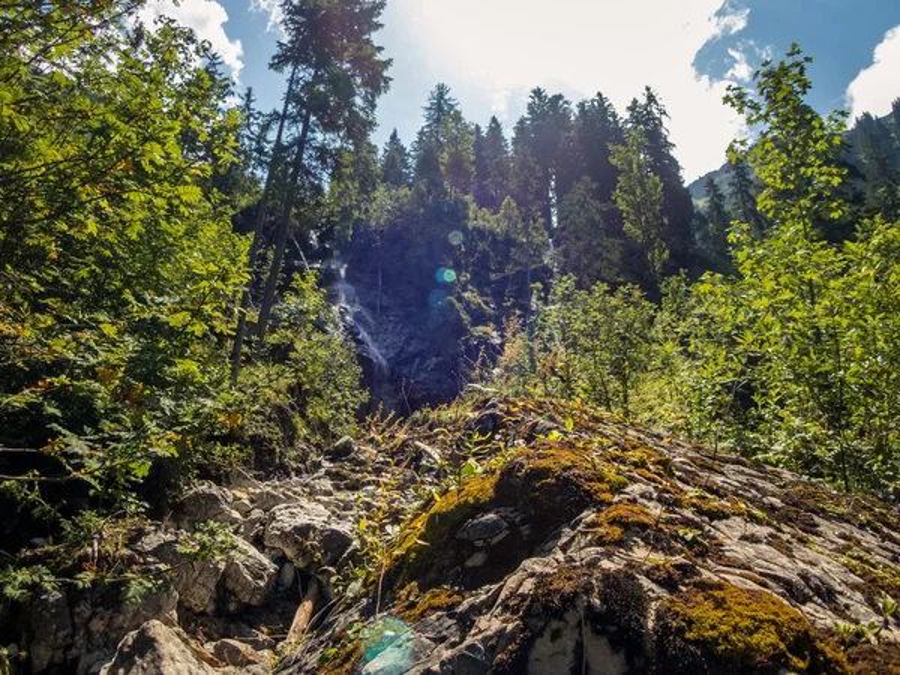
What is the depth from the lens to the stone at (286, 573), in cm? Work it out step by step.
Edge pixels: (290, 562), (283, 589)
Physical span across the view ≈ 29.3 cm
Span in pixels = √((290 − 283)² + (589 − 562)²) = 28 px
Focal length ≈ 470 px
Distance = focal length × physical span / span in pixels = 470 × 29.3 / 28 = 491.8 cm
